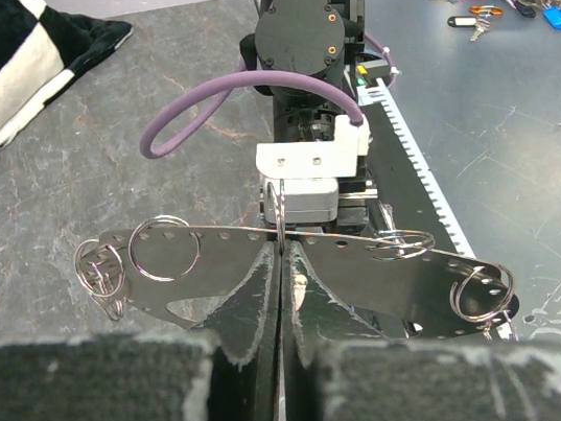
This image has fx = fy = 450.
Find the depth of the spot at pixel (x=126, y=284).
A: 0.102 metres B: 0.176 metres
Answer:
B: 0.176 metres
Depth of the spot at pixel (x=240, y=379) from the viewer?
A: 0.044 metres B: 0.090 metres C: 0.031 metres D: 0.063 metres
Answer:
A: 0.044 metres
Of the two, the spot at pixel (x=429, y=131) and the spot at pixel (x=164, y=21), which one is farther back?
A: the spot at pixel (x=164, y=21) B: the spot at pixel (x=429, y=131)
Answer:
A: the spot at pixel (x=164, y=21)
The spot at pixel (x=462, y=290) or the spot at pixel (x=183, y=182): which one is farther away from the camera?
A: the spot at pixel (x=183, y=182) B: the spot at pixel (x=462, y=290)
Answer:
A: the spot at pixel (x=183, y=182)
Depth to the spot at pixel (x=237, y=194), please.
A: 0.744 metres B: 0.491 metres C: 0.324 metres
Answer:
B: 0.491 metres
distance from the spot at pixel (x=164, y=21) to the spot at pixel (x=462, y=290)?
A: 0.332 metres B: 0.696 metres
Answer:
B: 0.696 metres
